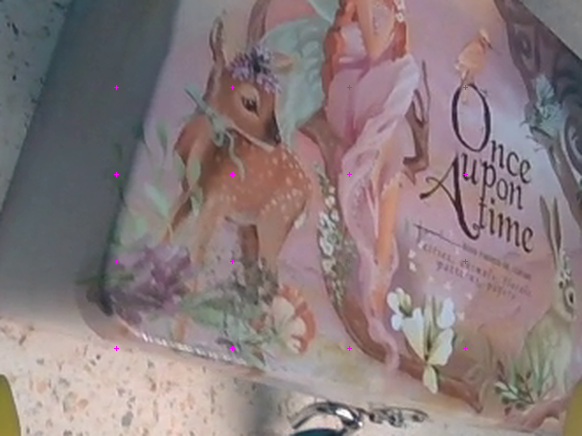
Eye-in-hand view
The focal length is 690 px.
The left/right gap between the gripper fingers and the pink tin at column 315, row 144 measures 0.7 cm to the right.
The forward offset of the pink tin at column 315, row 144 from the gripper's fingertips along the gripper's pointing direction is 11.6 cm.
